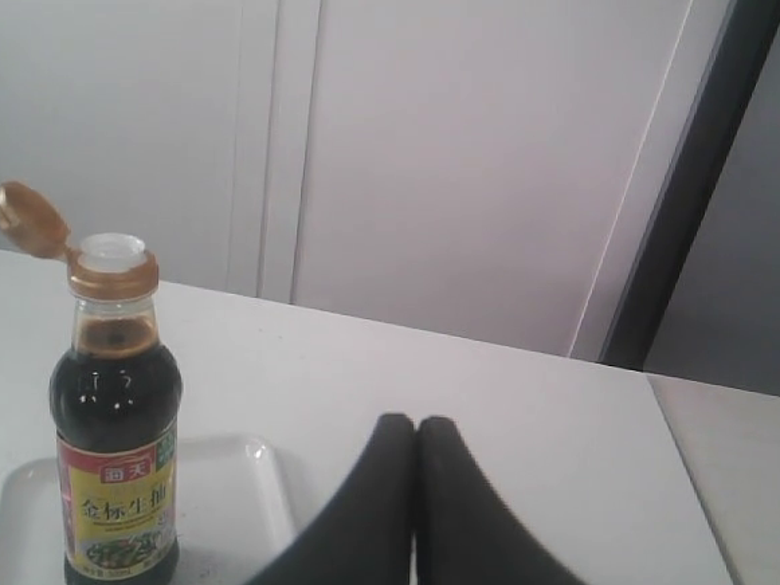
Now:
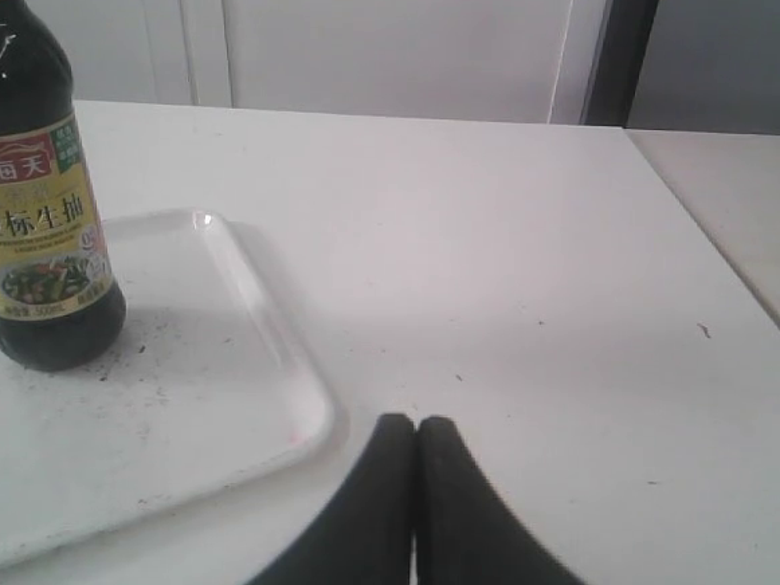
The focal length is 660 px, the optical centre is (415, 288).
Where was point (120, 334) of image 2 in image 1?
[169, 584]
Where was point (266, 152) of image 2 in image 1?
[318, 364]
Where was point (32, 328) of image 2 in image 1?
[101, 583]
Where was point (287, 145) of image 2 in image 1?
[337, 357]
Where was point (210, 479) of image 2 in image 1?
out of view
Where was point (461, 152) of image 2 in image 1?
[492, 384]
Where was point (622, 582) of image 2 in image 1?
out of view
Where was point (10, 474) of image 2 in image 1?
out of view
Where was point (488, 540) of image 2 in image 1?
on the gripper
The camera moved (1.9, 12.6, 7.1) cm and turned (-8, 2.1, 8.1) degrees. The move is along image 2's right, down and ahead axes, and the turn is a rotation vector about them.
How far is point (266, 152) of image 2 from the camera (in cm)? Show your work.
Match in image 1: (318, 364)
Lens distortion: small
Without the rotation = (318, 364) rotated by (8, -2.1, -8.1) degrees = (299, 287)
Shift in y = 287 - 152 = 135 px
Pixels from centre = 287 - 288 = -1 px
Depth = (focal length * move down - pixels from centre * move ahead) / shift = (660 * 12.6 - (-1) * 7.1) / 135 = (8316 - (-7.1)) / 135 = 8323.1 / 135 = 61.7 cm
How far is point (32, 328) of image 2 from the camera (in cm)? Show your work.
Match in image 1: (101, 583)
Lens distortion: small
Without the rotation = (101, 583) rotated by (8, -2.1, -8.1) degrees = (126, 523)
Shift in y = 523 - 328 = 195 px
Pixels from centre = 523 - 288 = 235 px
Depth = (focal length * move down - pixels from centre * move ahead) / shift = (660 * 12.6 - 235 * 7.1) / 195 = (8316 - 1668.5) / 195 = 6647.5 / 195 = 34.1 cm
